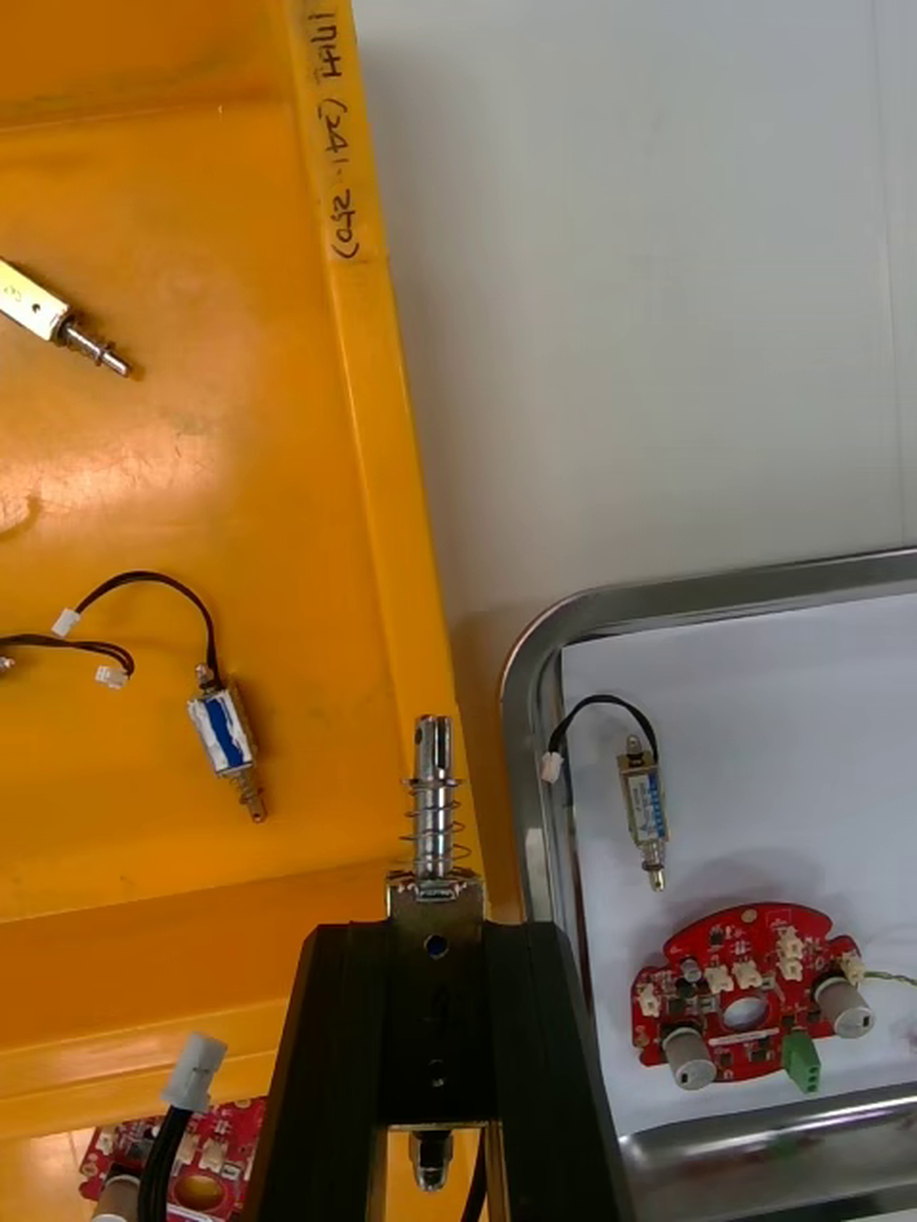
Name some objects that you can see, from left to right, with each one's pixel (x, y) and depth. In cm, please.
1. orange plastic tray: [197, 178]; 24.4 cm
2. red circuit board: [211, 1175]; 28.2 cm
3. red circuit board: [744, 978]; 28.3 cm
4. white paper sheet: [789, 739]; 28.6 cm
5. silver metal tray: [847, 1156]; 29.5 cm

